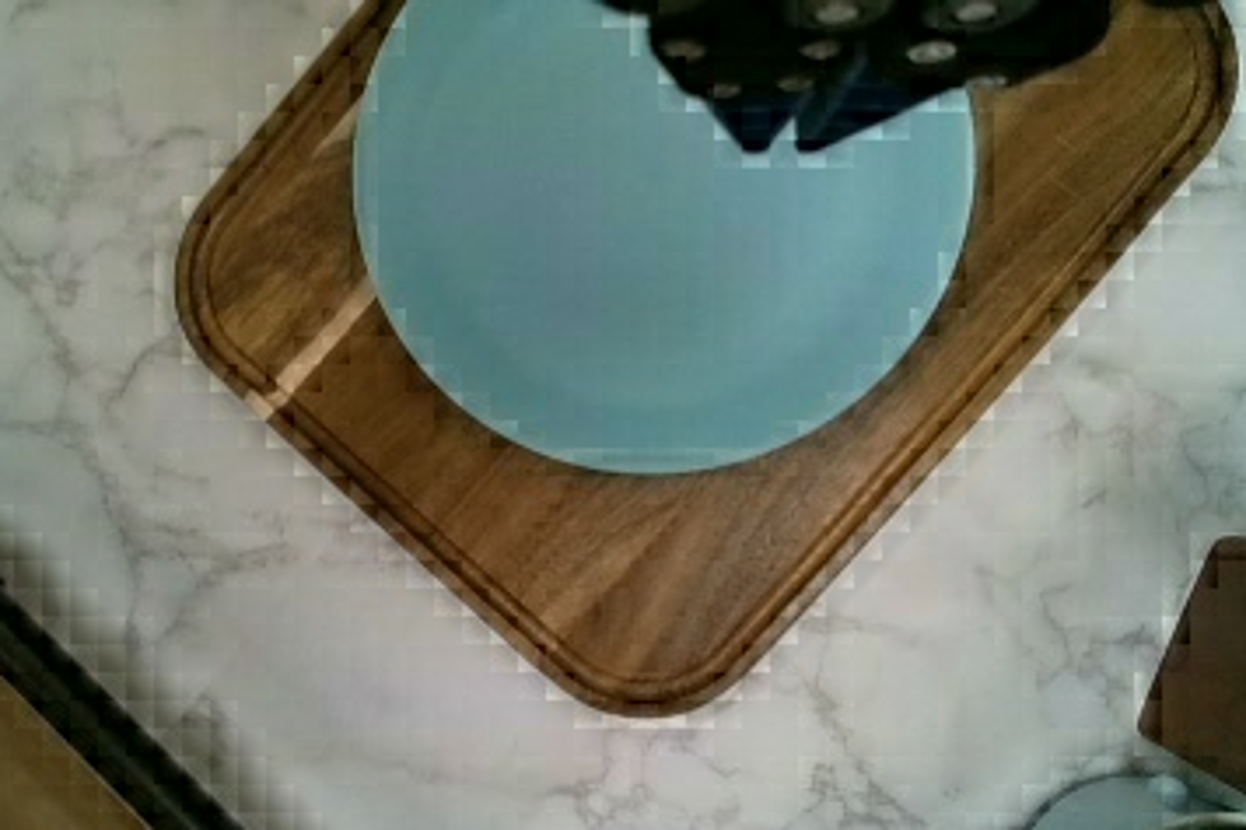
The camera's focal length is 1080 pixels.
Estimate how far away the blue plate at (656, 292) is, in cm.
44.9
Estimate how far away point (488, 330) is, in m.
0.457
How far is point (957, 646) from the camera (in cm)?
45.4
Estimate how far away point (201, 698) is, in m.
0.487
